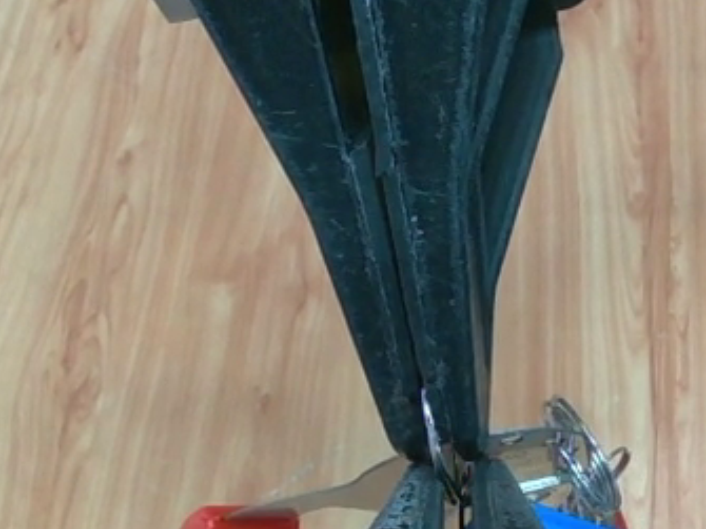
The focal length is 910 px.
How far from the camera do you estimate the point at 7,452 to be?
48.7cm

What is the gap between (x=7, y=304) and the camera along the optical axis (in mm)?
531

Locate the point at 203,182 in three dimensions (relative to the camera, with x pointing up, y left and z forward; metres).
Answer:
(0.045, 0.083, 0.541)

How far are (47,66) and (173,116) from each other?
0.100 m

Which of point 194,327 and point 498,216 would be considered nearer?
point 498,216

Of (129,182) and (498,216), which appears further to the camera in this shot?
(129,182)

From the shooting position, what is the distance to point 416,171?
0.379 feet

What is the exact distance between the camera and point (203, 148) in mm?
554

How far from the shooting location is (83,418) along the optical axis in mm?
486

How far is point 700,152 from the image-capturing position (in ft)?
1.574

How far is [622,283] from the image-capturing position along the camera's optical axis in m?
0.454

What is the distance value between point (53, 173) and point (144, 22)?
0.117 m

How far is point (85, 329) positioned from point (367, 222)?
42.0 centimetres

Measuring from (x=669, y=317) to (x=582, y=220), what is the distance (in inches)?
2.80

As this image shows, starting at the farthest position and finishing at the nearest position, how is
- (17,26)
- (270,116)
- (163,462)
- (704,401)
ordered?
(17,26) > (163,462) > (704,401) > (270,116)

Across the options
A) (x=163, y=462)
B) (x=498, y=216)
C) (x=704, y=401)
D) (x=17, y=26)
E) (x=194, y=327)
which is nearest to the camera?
(x=498, y=216)

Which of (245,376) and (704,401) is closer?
(704,401)

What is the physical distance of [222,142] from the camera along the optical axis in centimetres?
55.3

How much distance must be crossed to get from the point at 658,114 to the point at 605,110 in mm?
29

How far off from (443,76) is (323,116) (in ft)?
0.051

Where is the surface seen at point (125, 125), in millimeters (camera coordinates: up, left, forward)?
(81, 132, 575)

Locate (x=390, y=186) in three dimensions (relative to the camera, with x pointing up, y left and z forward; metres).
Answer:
(0.010, -0.005, 0.118)

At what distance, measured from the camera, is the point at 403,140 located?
0.376 feet
